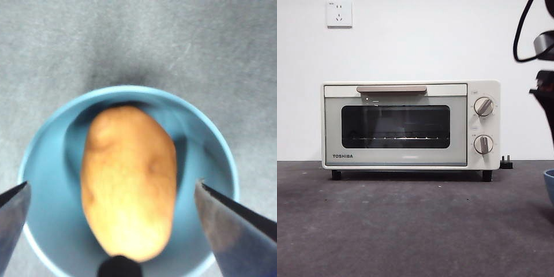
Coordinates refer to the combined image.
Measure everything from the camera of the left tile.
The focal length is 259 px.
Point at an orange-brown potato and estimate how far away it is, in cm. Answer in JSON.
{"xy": [128, 181], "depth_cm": 13.4}
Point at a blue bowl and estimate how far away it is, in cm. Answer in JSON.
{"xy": [45, 190], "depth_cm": 16.3}
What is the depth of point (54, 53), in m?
0.189
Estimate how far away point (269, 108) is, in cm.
19.2
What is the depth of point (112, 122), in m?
0.141
